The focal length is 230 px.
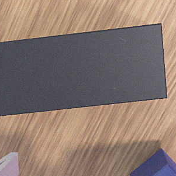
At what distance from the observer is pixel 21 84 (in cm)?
13.5

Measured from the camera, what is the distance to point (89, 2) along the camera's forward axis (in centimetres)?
15.0

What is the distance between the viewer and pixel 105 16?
0.15 meters

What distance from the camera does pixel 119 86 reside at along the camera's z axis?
0.13 metres

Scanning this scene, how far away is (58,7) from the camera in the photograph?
0.501ft

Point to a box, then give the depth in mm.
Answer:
(73,70), 130 mm

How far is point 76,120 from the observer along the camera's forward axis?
0.551 feet

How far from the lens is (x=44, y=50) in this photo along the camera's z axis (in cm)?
12.9

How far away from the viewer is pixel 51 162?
17.7cm
